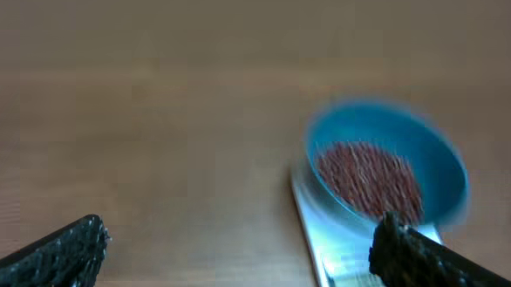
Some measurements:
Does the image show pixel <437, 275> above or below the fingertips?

below

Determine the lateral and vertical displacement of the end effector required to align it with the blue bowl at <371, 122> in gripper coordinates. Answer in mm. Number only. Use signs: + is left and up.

-167, -79

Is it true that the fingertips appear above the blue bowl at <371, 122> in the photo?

no

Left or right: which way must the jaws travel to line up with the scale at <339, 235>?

right

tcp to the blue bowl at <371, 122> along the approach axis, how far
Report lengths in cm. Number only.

26.5

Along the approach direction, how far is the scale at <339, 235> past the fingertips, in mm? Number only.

162

